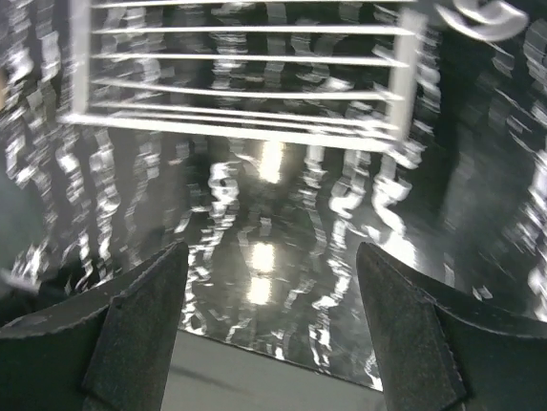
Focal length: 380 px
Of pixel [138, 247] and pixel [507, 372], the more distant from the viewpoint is pixel [138, 247].
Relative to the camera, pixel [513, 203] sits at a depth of 0.307 m.
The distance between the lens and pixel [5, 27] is 0.467 m.
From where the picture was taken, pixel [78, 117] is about 0.344 m away.
